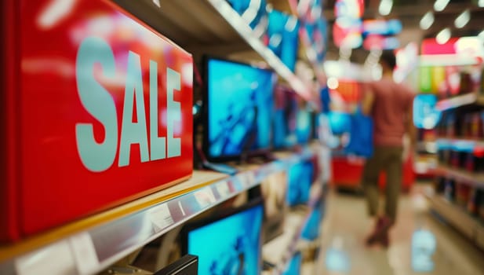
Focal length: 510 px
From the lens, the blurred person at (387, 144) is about 15.3 ft away.
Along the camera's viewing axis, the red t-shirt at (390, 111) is 15.2 ft out.
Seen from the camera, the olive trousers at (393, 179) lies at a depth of 15.3 ft.
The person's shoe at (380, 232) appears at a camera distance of 14.8 ft.
